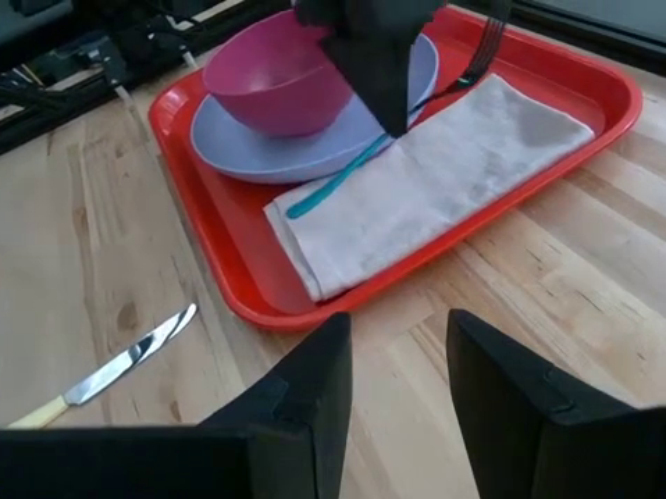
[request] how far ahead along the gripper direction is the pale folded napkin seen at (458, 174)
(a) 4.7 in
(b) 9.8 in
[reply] b
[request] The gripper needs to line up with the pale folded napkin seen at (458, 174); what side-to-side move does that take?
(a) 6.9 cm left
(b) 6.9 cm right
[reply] b
